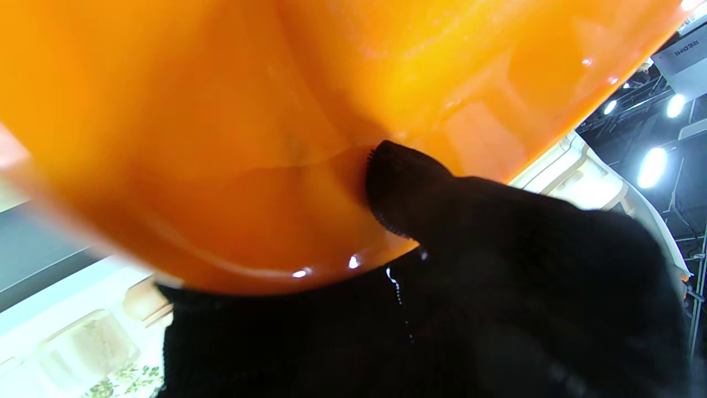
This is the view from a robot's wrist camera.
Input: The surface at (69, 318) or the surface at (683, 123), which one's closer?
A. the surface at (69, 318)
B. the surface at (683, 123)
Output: A. the surface at (69, 318)
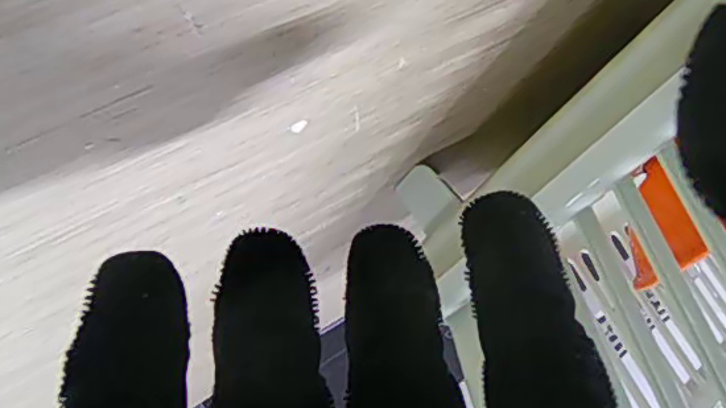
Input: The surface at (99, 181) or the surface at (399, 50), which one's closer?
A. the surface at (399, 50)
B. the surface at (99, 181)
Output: B. the surface at (99, 181)
